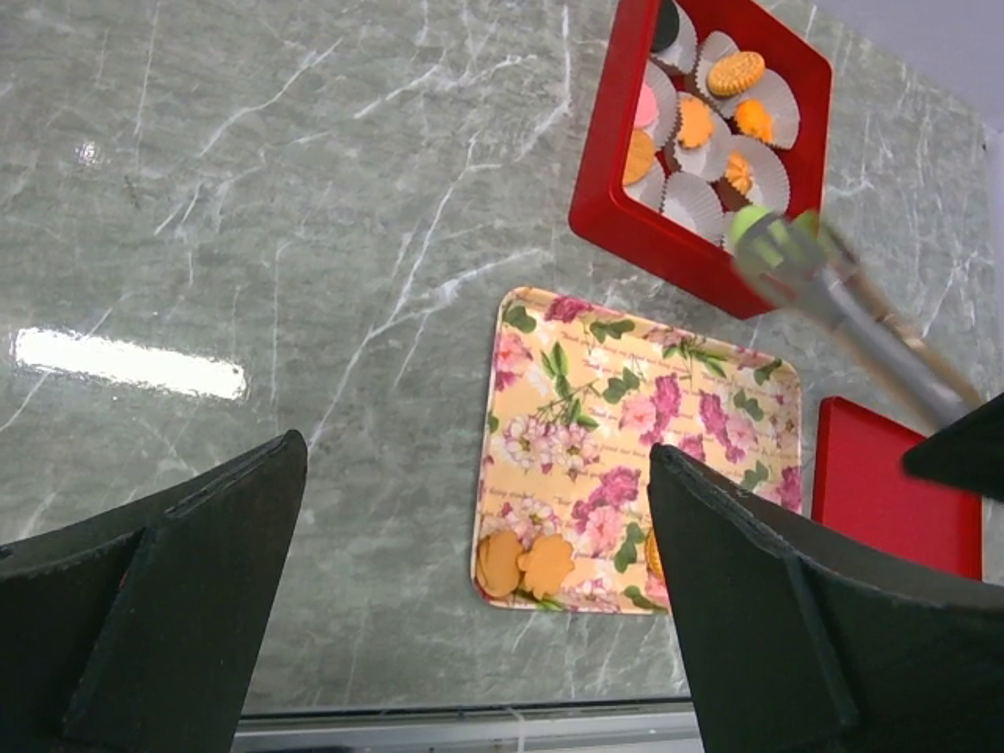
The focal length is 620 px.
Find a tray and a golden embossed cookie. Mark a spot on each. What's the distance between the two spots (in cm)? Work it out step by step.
Tray: at (593, 383), depth: about 45.3 cm
Golden embossed cookie: at (738, 71), depth: about 54.2 cm
Offset in the image plane: about 31.3 cm
Depth offset = 54.2 - 45.3 = 8.9 cm
Distance = sqrt(offset in the image plane^2 + depth offset^2) = sqrt(31.3^2 + 8.9^2) = 32.5 cm
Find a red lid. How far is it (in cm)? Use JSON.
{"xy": [929, 524], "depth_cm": 61.0}
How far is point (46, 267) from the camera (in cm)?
31.8
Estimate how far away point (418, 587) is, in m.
0.377
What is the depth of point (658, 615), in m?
0.451
